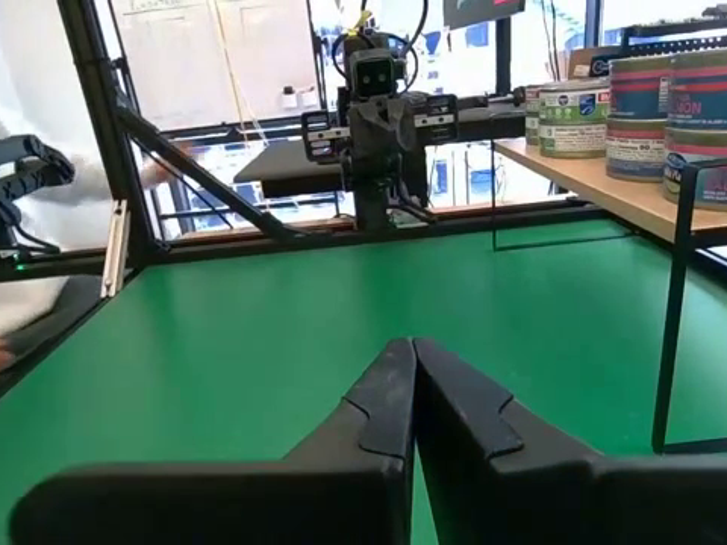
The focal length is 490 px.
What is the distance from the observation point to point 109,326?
59.5 cm

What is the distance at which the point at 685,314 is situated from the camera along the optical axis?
1.447 ft

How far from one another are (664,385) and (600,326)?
17.0 centimetres

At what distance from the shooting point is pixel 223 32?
2772 millimetres

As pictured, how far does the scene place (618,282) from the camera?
53.1 centimetres

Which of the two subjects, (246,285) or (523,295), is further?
(246,285)

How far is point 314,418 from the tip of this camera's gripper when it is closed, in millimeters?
277

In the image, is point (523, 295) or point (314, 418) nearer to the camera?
point (314, 418)

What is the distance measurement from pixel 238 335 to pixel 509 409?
48.0 cm

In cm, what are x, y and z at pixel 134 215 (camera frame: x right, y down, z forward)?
(-36.9, -9.2, 79.3)

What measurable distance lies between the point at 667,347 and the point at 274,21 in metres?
2.929

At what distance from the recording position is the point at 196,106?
2962 millimetres

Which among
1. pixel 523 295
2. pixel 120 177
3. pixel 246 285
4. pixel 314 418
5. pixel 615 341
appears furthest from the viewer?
pixel 120 177

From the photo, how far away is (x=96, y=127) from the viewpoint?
74.4cm

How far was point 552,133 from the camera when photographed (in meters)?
0.508

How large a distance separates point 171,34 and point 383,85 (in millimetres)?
2755

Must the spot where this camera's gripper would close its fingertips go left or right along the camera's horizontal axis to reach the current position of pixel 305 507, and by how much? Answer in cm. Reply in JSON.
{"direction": "left", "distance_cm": 1.7}

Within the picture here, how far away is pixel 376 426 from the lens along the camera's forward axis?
66mm

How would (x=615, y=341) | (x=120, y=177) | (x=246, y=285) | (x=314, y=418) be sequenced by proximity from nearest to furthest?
1. (x=314, y=418)
2. (x=615, y=341)
3. (x=246, y=285)
4. (x=120, y=177)

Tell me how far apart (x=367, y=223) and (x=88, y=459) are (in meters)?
0.506

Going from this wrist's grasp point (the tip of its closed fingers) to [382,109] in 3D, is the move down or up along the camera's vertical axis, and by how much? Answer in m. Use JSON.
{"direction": "up", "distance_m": 0.203}

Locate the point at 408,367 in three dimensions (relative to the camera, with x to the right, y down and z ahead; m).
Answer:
(0.008, 0.017, 0.087)

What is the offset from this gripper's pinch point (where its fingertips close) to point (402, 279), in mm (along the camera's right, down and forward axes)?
(37, -10, 511)

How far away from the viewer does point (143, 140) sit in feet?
2.536

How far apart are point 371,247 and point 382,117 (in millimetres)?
246

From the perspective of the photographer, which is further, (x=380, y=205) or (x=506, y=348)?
(x=380, y=205)

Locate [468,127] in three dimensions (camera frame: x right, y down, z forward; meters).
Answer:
(0.253, -0.348, 1.173)
